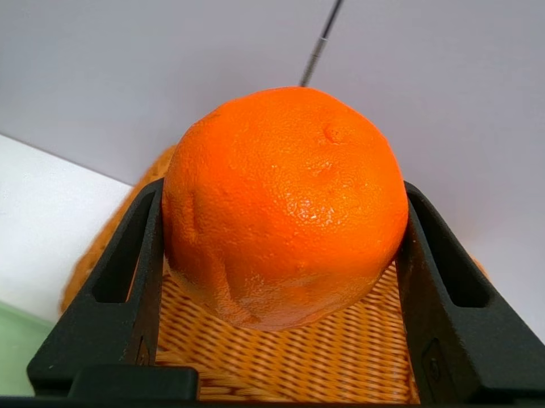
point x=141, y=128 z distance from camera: 13.1 in
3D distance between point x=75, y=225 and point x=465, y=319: 13.3 in
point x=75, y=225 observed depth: 12.9 in
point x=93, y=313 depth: 2.8 in
